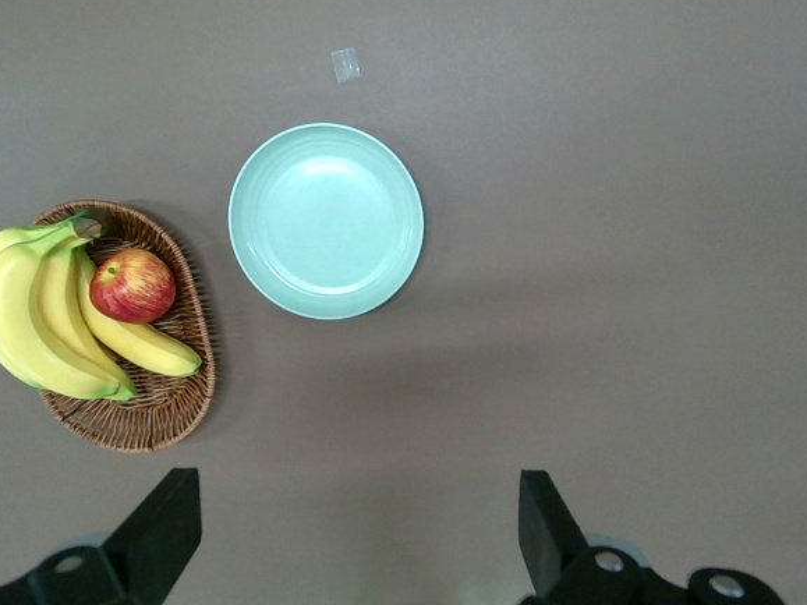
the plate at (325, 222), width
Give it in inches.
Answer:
about 7.8 in
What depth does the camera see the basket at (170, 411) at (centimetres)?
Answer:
about 60.6 cm
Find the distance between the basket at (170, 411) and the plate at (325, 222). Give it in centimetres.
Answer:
about 27.9 cm
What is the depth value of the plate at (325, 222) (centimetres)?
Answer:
about 56.2 cm
